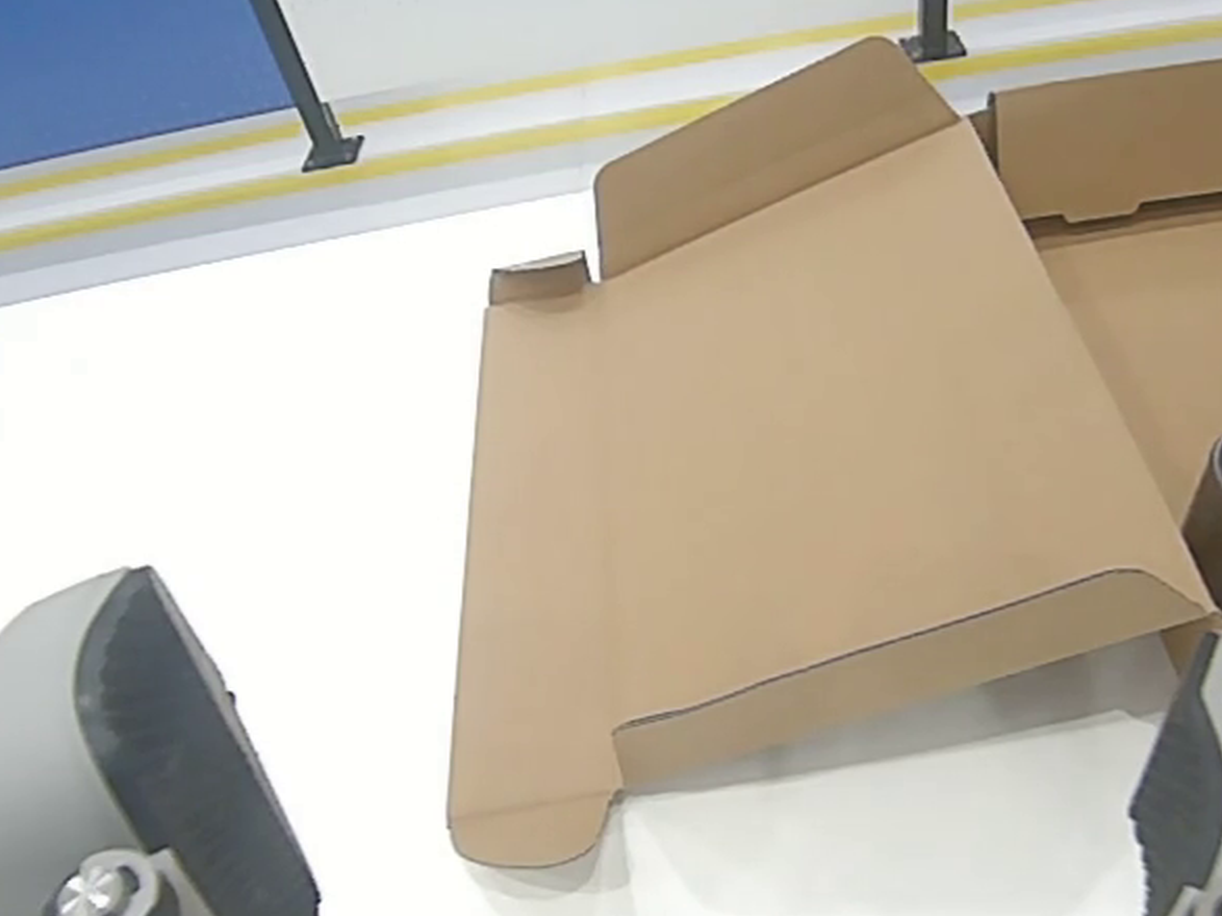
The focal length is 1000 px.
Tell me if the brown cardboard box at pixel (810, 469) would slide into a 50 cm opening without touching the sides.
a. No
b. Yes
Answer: b.
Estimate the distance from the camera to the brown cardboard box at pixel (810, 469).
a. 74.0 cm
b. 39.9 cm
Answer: b.
